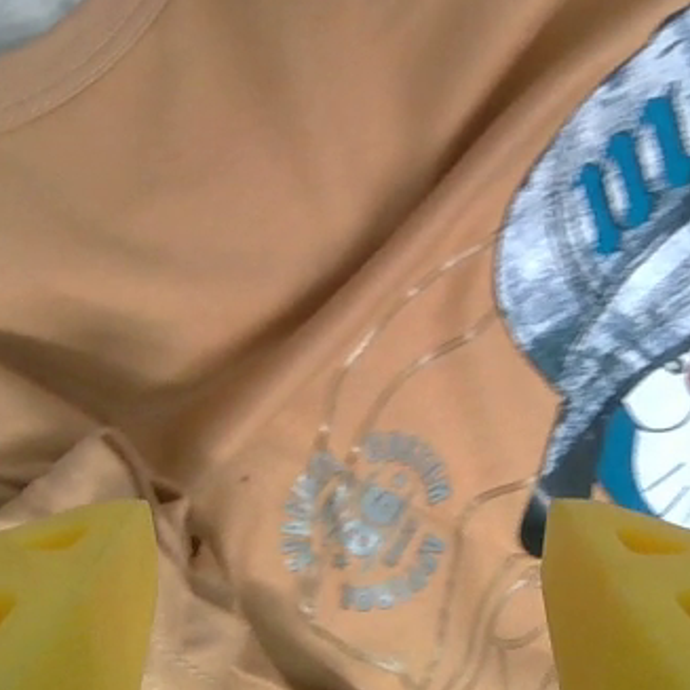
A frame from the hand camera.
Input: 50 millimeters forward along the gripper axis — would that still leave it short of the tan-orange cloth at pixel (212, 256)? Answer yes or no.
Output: yes
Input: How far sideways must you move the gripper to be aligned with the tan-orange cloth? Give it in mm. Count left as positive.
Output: 30
